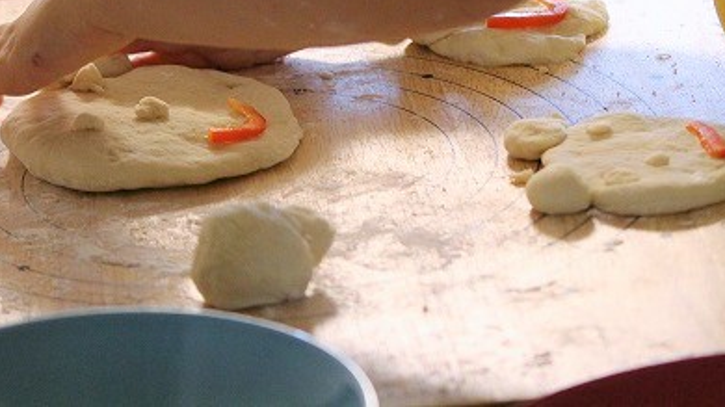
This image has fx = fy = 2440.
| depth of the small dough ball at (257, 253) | 82.6 cm |
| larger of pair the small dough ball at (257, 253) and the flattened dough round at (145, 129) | the flattened dough round |
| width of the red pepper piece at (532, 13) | 1.1 cm |
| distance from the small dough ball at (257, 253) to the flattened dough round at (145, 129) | 14.2 cm |
